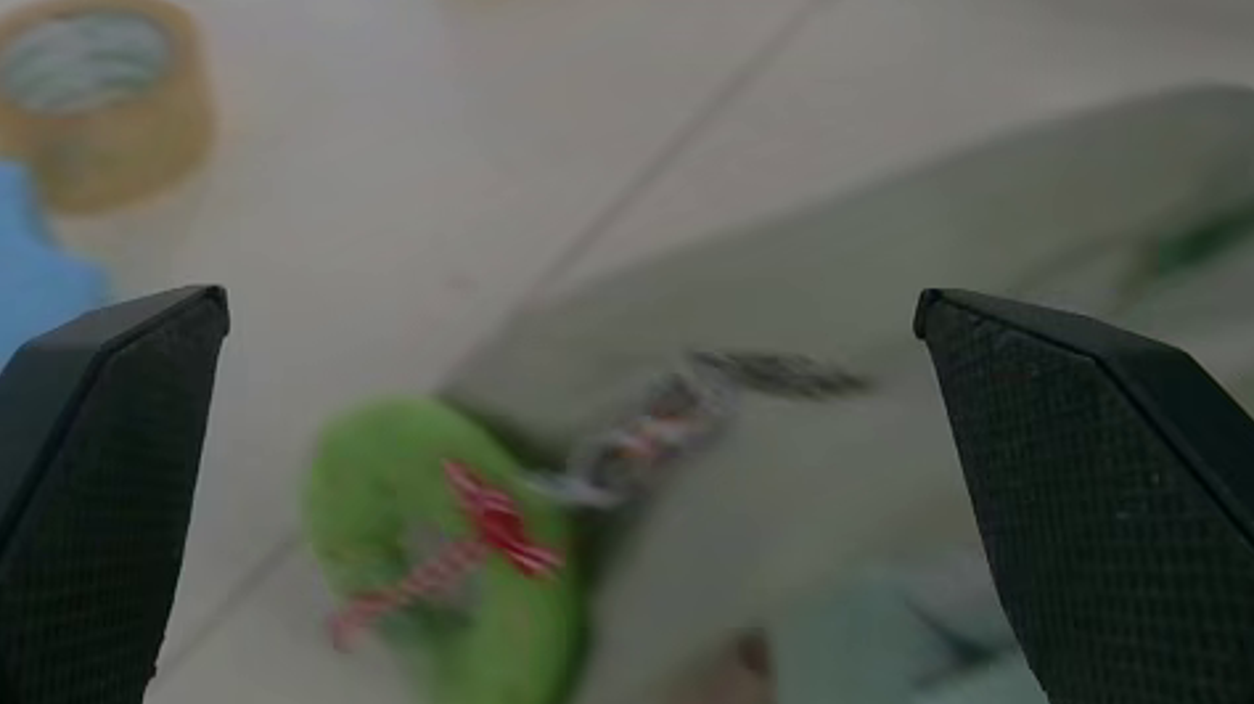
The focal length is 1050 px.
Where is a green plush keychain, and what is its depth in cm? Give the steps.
Position in the image: (443, 551)
Edges: (318, 455), (571, 676)
Size in pixels = √((571 − 318)² + (676 − 455)²) = 336 px
Actual size ≈ 7.0 cm
Distance from the camera = focal length × actual size / size in pixels = 1050 × 7.0 / 336 = 21.9 cm
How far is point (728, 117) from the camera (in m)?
0.495
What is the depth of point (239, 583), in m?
0.329
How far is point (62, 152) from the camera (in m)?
0.436
